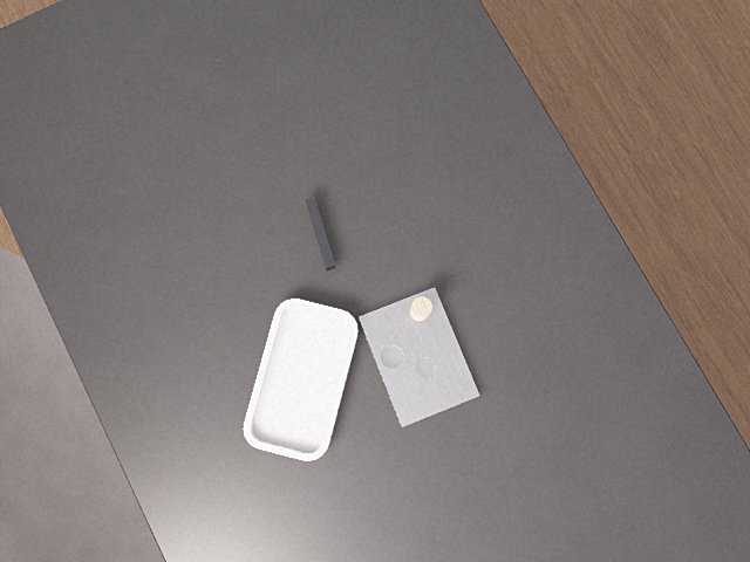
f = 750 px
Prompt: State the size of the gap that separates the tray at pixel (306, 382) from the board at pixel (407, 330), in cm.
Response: 0.4 cm.

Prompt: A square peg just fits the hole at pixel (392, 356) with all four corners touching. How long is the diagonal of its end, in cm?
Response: 2.3 cm.

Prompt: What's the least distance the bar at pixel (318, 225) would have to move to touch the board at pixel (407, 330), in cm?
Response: 5.6 cm.

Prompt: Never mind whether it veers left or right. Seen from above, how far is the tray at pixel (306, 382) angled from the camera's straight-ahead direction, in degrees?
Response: 10°.

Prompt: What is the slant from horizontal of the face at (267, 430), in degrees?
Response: 0°.

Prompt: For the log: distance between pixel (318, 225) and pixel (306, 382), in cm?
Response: 15.8 cm.

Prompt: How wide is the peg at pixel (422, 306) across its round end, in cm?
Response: 2.0 cm.

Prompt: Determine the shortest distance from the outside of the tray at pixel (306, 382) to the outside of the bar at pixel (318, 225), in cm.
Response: 3.8 cm.

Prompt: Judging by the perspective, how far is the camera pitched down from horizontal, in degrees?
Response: 80°.

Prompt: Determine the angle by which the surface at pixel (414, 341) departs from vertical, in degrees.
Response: 90°.

